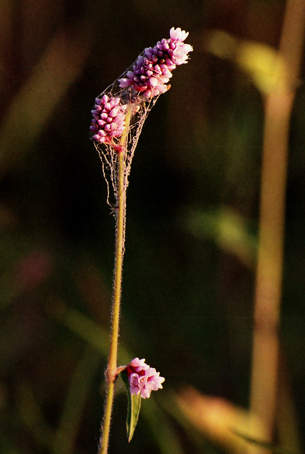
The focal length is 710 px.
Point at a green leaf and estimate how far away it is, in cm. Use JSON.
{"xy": [131, 407], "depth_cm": 18.2}
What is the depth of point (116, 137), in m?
0.183
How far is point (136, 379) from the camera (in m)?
0.184
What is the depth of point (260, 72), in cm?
25.0
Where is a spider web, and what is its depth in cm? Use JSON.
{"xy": [132, 138], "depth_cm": 21.3}
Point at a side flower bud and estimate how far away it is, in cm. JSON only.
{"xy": [108, 119], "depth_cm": 18.2}
